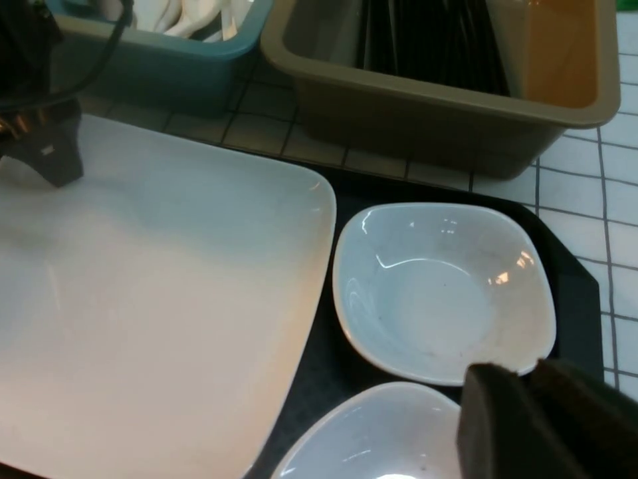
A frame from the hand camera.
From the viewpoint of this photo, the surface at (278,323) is 37.7cm away.
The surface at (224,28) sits 52.8cm from the camera.
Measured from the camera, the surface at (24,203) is 41.2cm away.
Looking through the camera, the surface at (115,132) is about 44.1cm away.
